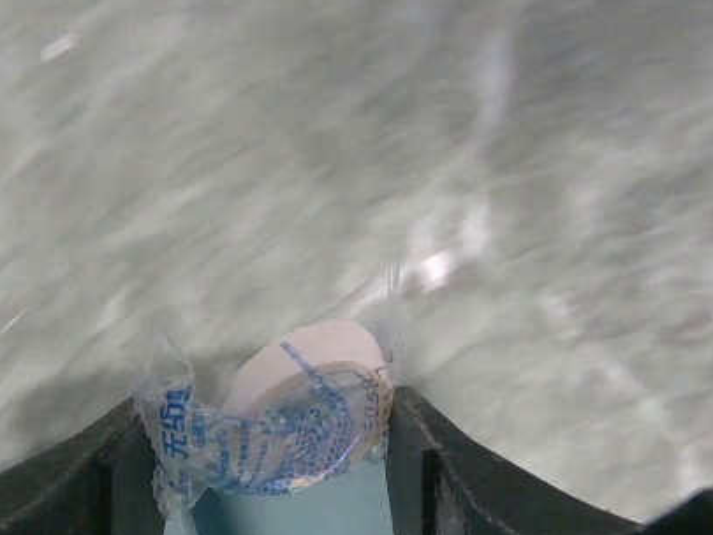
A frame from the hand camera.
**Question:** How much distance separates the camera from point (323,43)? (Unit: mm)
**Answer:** 202 mm

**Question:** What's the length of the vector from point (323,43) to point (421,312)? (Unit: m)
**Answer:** 0.085 m

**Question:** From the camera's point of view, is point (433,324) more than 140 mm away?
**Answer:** Yes

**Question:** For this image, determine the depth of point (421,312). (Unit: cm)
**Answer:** 21.8 cm

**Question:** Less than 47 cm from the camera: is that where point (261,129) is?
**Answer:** Yes

